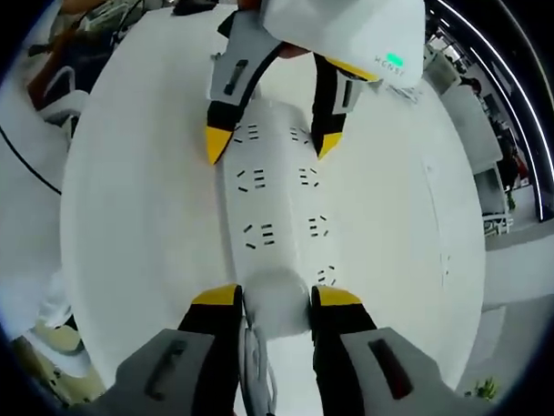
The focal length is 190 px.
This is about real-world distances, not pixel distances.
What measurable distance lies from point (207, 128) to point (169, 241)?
0.322 feet

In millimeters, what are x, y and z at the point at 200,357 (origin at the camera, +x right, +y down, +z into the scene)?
(-26, 51, 47)

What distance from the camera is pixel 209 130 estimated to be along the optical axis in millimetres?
127

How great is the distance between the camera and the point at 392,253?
216mm

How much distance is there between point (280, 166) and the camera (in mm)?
154

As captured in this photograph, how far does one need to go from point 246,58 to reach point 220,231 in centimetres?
13.4

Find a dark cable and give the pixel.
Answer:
(18, 156)

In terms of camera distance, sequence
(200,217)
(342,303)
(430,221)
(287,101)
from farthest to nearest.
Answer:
(430,221), (287,101), (200,217), (342,303)

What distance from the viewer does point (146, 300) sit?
4.96 inches

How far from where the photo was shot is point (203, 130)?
17.5 cm

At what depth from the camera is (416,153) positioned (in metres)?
0.293

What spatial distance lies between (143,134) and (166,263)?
13.2 centimetres

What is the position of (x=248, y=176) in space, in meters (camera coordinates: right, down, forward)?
(-0.023, -0.026, 0.152)

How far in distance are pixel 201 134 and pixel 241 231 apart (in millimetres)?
108

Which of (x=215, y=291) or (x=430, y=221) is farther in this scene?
(x=430, y=221)

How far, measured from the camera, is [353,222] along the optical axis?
205mm

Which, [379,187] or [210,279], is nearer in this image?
[210,279]

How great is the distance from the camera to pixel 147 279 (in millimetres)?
131

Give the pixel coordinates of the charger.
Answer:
(277, 301)
